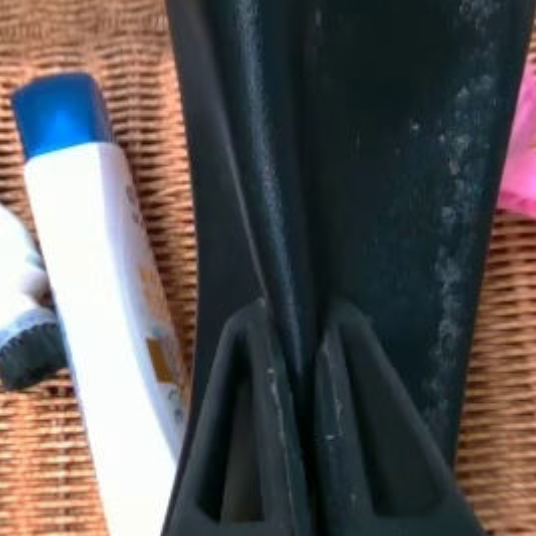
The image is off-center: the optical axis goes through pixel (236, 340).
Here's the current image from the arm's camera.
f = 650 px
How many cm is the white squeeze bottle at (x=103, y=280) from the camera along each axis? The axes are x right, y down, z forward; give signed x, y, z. (-4.1, -1.9, 20.0)
